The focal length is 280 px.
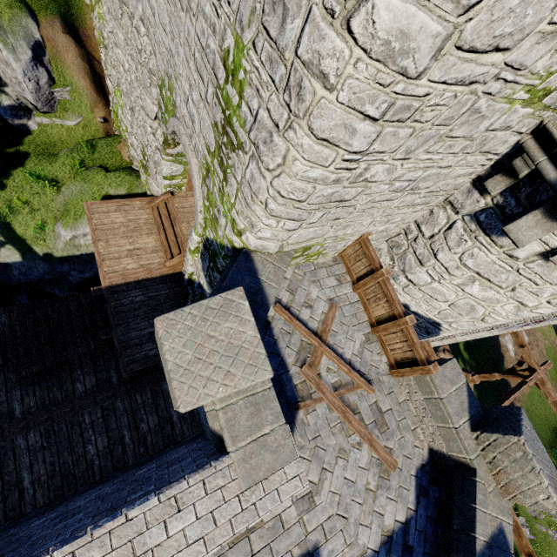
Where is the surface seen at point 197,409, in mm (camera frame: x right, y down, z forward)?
(-1830, 2978, 6332)

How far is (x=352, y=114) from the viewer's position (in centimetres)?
287

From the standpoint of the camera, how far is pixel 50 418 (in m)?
8.75

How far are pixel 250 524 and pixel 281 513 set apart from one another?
139 centimetres

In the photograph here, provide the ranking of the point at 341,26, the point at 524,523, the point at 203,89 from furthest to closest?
the point at 524,523, the point at 203,89, the point at 341,26

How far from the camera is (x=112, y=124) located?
1177cm

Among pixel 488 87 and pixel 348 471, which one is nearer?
pixel 488 87

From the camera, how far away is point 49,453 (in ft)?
27.8

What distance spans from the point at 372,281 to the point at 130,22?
1059 centimetres

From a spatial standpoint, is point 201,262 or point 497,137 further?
point 201,262

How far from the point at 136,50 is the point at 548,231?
11.6 metres

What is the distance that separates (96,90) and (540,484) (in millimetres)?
17336

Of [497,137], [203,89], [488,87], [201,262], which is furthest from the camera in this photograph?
[201,262]

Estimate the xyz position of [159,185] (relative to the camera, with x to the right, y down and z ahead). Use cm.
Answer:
(-441, -344, 1034)

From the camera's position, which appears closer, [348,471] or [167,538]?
[167,538]

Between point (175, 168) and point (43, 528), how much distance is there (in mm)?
9056

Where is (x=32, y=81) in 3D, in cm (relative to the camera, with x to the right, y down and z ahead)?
(-843, -676, 955)

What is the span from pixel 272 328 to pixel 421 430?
435cm

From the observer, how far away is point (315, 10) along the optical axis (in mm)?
2545

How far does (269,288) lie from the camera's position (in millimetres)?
5379

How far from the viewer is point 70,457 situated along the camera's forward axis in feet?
28.2

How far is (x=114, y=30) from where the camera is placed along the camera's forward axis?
937 centimetres

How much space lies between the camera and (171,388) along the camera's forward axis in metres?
4.11
